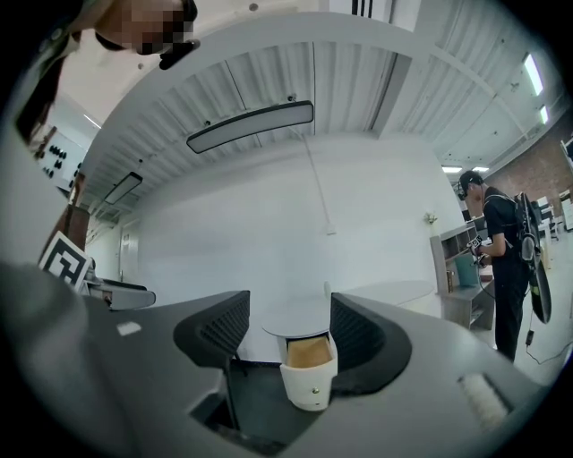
Estimate the distance between the camera and point (254, 259). Answer in meters. Return JSON.

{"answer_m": 1.25}

Estimate how far from the lens point (211, 268) is. Answer in meters. Return JSON.

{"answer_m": 1.29}

Report the depth value at point (173, 274). Answer in meters. Return JSON.

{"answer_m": 1.35}

how far away is point (337, 148) from the camera in this shot
Answer in meters. Return JSON.

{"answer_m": 1.40}

How far is point (173, 274) located from point (344, 134) (meters)? Return JSON.

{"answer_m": 2.79}

Depth to point (307, 165), please. Answer in meters. Return JSON.

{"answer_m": 1.40}

What is the depth value of point (199, 217) (meters)? Return JSON.

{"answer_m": 1.46}

What's the distance to point (344, 134) from the camera position (meters)? Return JSON.

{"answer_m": 1.44}

